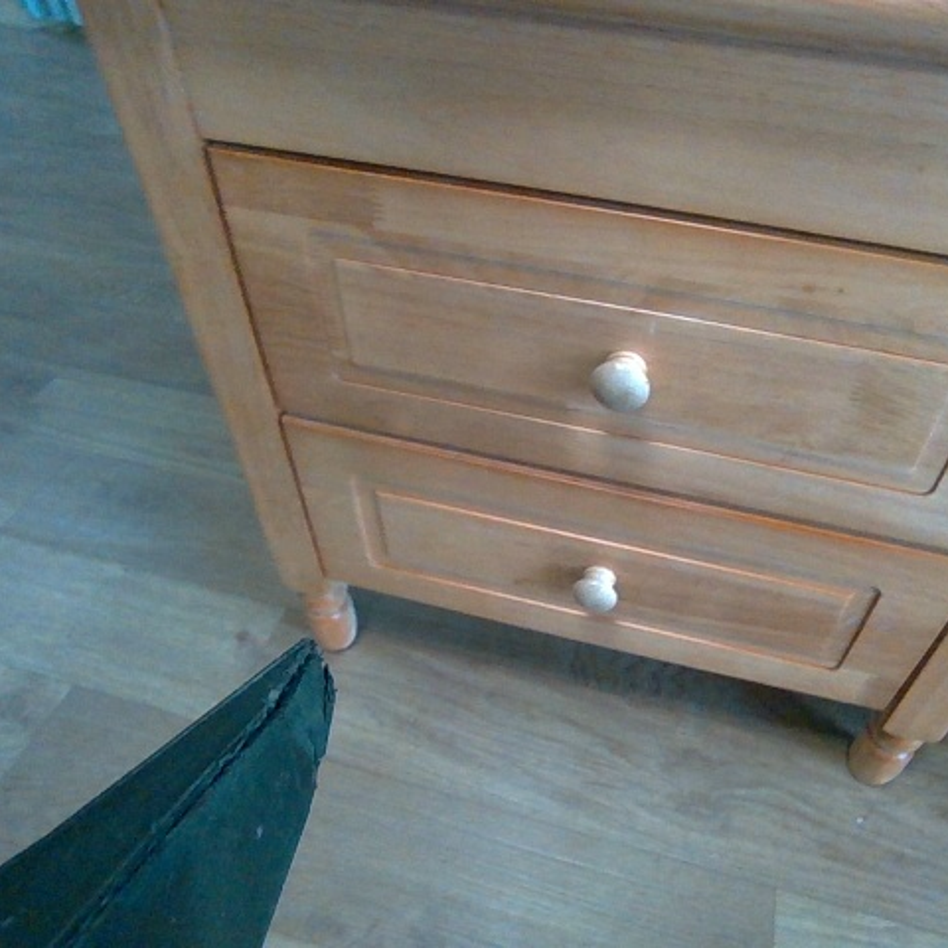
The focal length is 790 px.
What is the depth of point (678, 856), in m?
0.52
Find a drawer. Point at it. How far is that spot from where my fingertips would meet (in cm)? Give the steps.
Where the fingertips would meet: at (628, 660), depth ≈ 10.0 cm
Drawer: at (733, 593), depth ≈ 43.7 cm
Ahead = object depth - fingertip depth = 43.7 - 10.0 = 33.7 cm
Right of the fingertips ≈ 8.5 cm
Down from the fingertips ≈ 3.8 cm
Total distance = √(ahead² + right² + down²) = √(33.7² + 8.5² + 3.8²) = 35.0 cm
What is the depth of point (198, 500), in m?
0.73
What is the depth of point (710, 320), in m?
0.32
